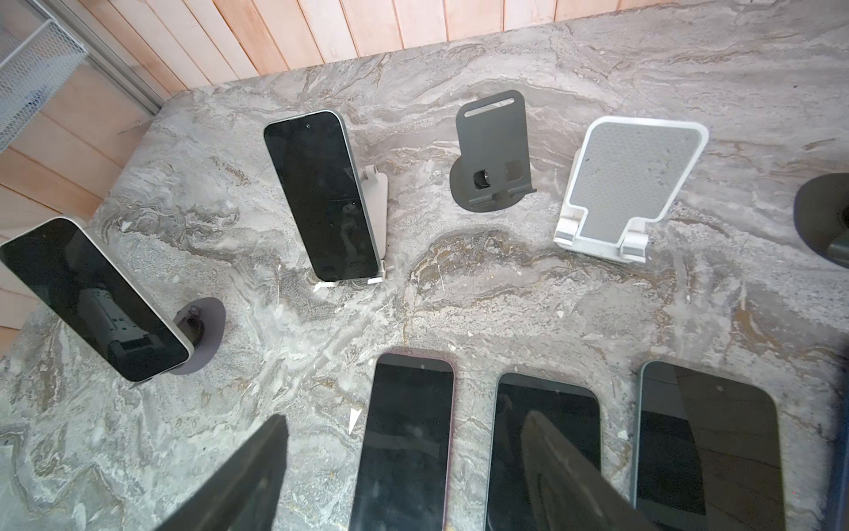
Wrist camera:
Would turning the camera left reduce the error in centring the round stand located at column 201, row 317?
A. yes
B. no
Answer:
A
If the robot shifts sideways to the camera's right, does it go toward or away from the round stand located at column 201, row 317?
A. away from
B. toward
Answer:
A
